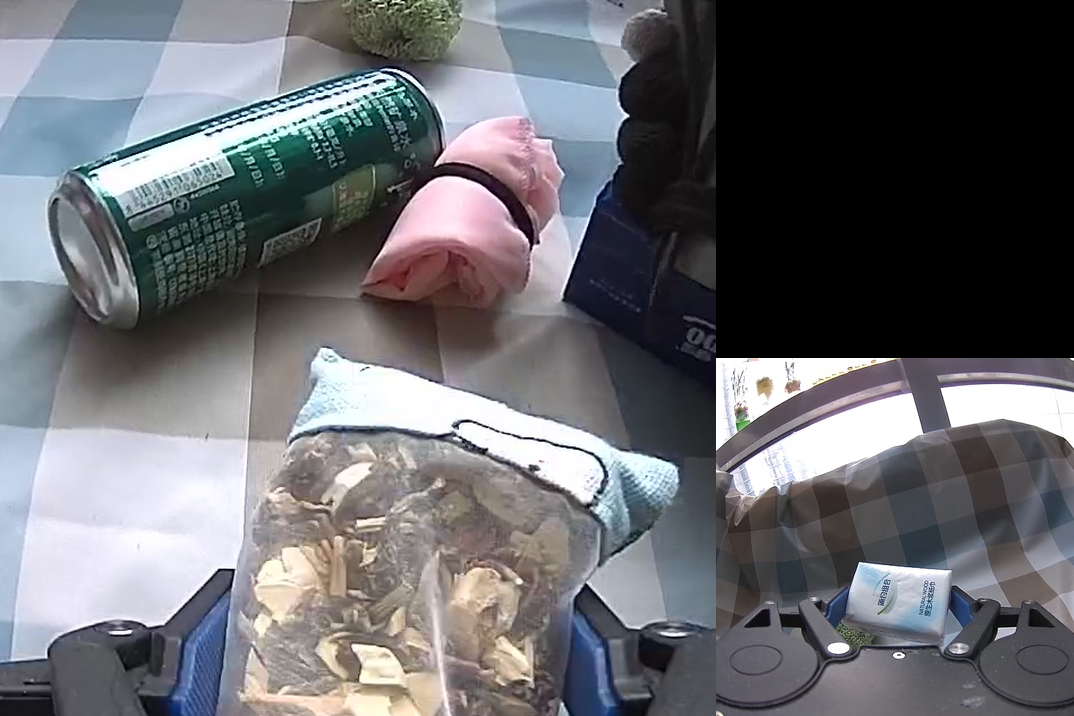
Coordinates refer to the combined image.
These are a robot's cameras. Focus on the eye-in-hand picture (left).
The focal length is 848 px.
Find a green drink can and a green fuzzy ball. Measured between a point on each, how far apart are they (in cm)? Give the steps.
Green drink can: pixel (248, 198), depth ≈ 26.2 cm
Green fuzzy ball: pixel (401, 0), depth ≈ 38.3 cm
Offset in the image plane ≈ 13.9 cm
Depth offset = 38.3 - 26.2 = 12.1 cm
Distance = sqrt(offset in the image plane^2 + depth offset^2) = sqrt(13.9^2 + 12.1^2) = 18.4 cm
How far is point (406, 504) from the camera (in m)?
0.124
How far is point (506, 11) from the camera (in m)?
0.481
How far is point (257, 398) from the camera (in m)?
0.263
